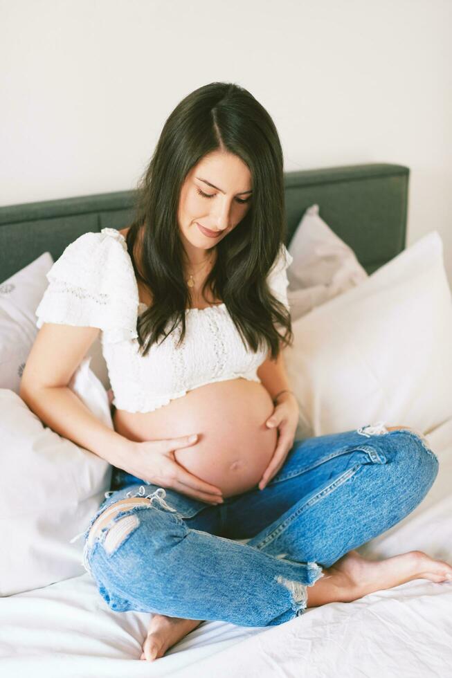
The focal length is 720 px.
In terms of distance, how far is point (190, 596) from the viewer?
41.6 inches

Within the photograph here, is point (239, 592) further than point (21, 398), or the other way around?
point (21, 398)

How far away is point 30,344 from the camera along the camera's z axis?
1396 mm

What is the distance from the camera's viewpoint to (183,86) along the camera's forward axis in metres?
1.79

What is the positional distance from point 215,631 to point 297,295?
94 centimetres

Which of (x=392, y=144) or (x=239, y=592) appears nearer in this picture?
(x=239, y=592)

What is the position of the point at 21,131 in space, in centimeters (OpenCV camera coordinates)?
(-44, -44, 154)

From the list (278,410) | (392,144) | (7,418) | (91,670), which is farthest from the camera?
(392,144)

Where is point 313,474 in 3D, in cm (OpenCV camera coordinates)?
(16, 26, 136)

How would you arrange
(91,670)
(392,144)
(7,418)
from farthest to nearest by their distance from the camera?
(392,144)
(7,418)
(91,670)

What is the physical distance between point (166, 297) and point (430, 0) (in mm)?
1620

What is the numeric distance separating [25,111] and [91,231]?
285 mm

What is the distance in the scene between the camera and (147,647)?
1062 millimetres

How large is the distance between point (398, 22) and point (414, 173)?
0.50 metres

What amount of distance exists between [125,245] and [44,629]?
0.65m

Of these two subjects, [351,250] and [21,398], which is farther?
[351,250]

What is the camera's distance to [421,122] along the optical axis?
2.44 metres

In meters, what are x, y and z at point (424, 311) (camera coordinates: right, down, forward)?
(0.48, -0.07, 1.76)

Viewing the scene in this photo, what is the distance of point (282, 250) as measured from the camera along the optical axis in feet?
4.86

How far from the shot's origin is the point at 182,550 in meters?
1.06

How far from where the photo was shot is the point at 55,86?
1567 mm

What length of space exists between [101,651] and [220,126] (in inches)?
33.2

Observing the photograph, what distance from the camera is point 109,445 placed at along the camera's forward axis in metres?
1.27
